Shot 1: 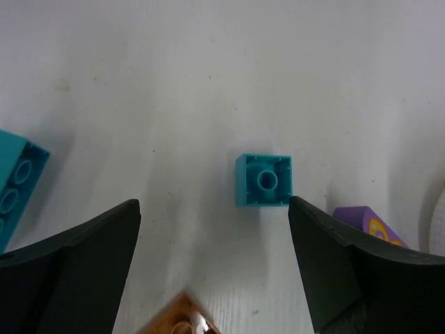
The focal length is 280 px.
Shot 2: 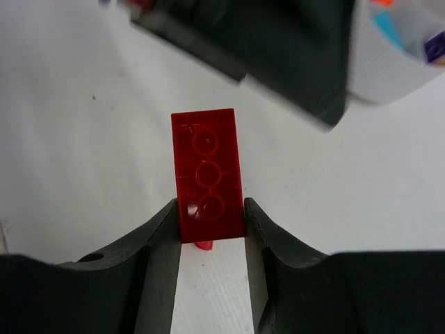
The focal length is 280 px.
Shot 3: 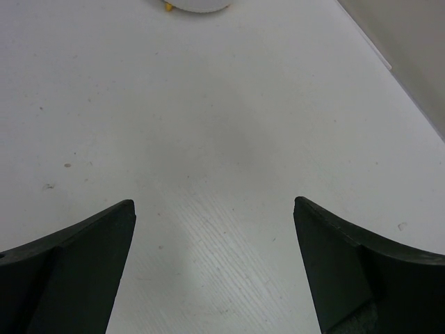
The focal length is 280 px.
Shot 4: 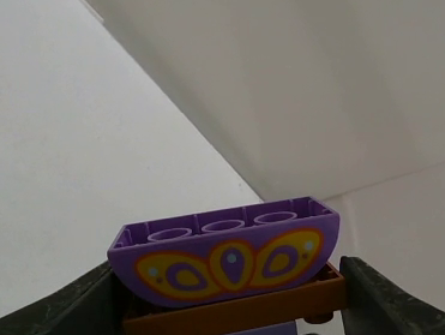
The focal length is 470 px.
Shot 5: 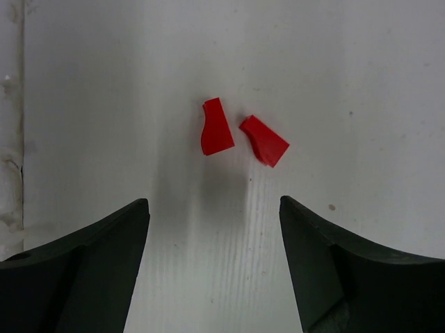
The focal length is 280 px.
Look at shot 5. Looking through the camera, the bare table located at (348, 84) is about 19.6 cm away.
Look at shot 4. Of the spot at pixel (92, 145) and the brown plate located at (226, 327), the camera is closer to the brown plate located at (226, 327).
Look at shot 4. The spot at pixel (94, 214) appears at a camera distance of 48.2 cm.
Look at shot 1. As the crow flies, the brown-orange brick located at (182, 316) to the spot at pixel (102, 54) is 17.2 cm.
